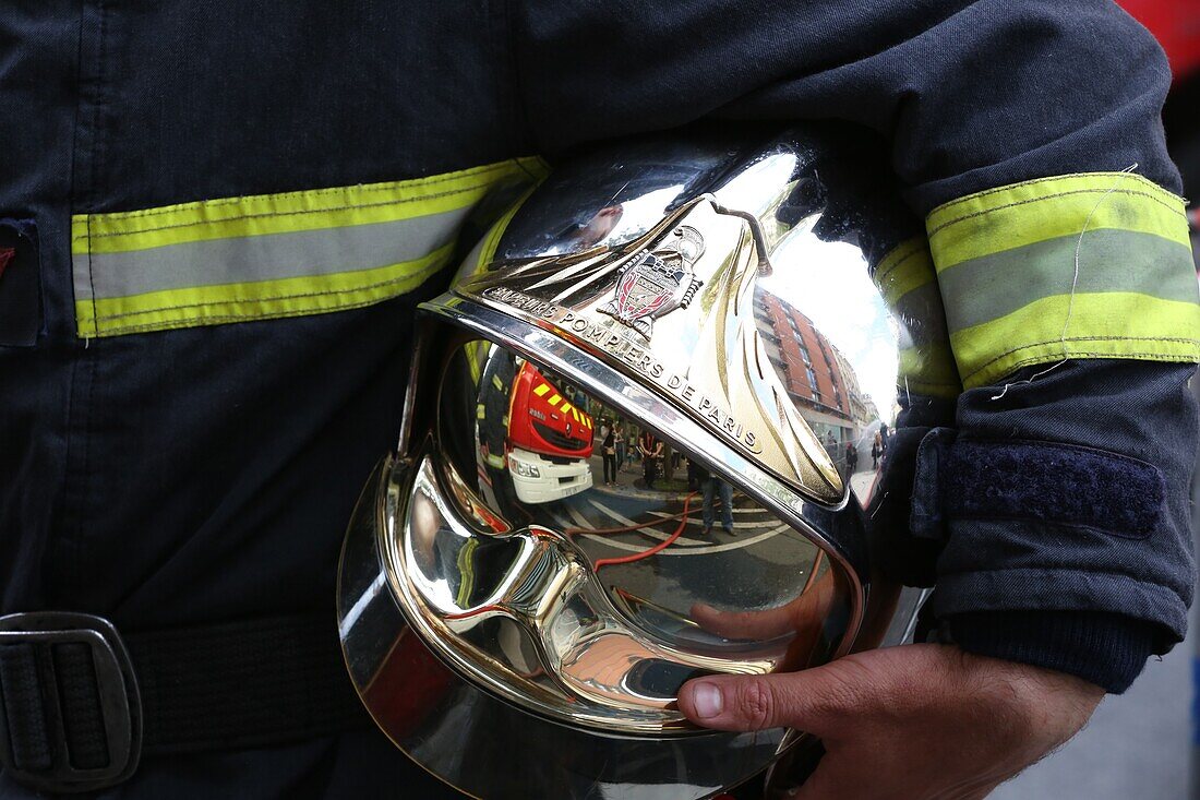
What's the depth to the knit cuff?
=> Around 721 mm
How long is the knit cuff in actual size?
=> Around 85 mm
